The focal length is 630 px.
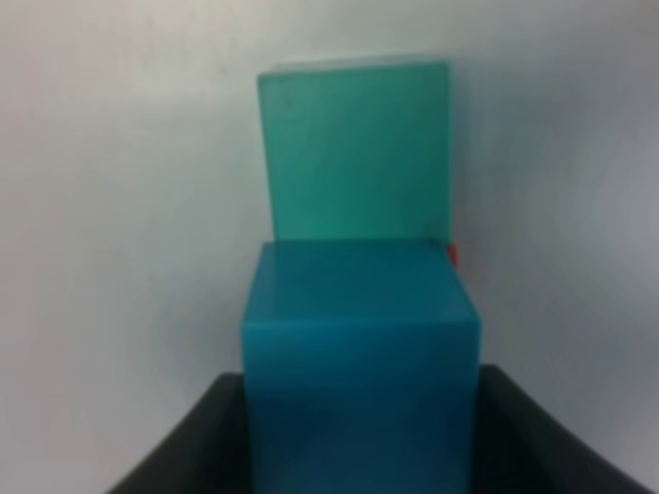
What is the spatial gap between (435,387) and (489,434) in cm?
1.3

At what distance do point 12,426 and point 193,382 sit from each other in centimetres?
5.3

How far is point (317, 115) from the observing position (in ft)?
0.435

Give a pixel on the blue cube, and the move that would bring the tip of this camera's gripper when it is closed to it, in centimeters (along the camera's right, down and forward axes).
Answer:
(361, 349), offset (0.3, -1.2, -1.2)

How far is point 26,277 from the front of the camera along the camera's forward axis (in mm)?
166

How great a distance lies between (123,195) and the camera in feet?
0.532

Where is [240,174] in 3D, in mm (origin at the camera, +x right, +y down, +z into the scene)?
(-23, -19, 161)

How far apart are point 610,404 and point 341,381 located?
11.1 centimetres

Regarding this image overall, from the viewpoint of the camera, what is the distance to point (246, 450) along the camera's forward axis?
4.61 inches

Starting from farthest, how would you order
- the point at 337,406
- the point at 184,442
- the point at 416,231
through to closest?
the point at 416,231
the point at 337,406
the point at 184,442

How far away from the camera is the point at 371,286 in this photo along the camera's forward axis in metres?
0.119

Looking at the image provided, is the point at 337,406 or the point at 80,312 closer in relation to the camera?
the point at 337,406

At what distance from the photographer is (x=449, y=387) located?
111 millimetres

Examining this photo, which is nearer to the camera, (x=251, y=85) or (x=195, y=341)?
(x=251, y=85)

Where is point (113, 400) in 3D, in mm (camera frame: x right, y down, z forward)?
(-62, 44, 180)

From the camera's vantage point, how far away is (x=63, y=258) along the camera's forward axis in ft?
0.545

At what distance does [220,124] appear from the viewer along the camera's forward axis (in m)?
0.155
